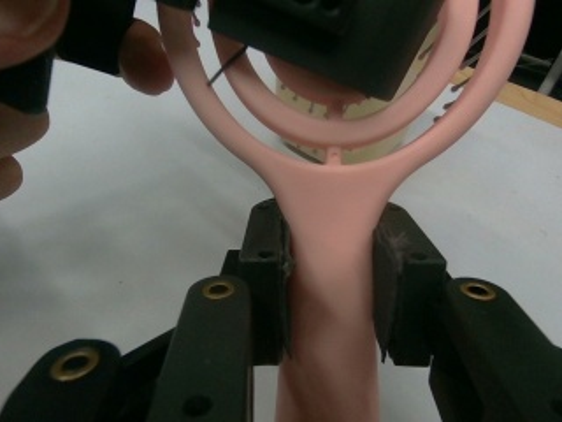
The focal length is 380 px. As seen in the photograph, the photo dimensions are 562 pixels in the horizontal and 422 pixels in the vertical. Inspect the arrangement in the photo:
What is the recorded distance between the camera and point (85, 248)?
0.719 ft

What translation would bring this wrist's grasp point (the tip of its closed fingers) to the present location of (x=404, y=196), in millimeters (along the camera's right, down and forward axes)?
(73, -17, 146)

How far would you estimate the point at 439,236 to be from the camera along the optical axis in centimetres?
23.6

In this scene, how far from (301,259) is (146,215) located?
0.18 meters

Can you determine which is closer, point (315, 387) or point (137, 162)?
point (315, 387)

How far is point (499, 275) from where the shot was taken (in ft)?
0.71

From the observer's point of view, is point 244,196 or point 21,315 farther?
point 244,196

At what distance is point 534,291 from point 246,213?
173 millimetres

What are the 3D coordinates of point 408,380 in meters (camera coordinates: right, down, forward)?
(0.059, 0.079, 0.175)

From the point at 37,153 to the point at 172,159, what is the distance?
0.315ft

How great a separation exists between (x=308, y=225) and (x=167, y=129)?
9.99 inches

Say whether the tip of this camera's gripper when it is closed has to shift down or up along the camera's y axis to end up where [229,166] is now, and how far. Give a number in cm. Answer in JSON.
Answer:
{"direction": "up", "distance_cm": 3.8}

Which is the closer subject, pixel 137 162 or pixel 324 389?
pixel 324 389

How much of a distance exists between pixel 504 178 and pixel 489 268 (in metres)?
0.09

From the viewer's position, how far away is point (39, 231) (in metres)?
0.23

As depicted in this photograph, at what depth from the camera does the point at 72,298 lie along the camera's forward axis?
0.649 feet

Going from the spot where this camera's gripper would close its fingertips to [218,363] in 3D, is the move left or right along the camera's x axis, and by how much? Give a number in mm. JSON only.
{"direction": "left", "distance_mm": 19}

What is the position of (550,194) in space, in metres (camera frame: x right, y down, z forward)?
(0.192, -0.012, 0.267)

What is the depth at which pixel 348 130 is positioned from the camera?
0.07m

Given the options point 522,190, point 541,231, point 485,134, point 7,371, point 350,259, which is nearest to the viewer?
point 350,259

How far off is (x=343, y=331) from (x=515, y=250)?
20.2 cm

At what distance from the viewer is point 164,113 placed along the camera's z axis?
0.31 m

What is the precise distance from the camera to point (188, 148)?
0.933 feet

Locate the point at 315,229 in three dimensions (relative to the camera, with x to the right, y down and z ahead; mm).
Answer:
(6, 3, 72)

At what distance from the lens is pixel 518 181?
27.4cm

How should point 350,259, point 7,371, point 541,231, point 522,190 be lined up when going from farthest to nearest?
point 522,190 → point 541,231 → point 7,371 → point 350,259

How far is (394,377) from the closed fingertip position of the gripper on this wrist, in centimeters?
10.4
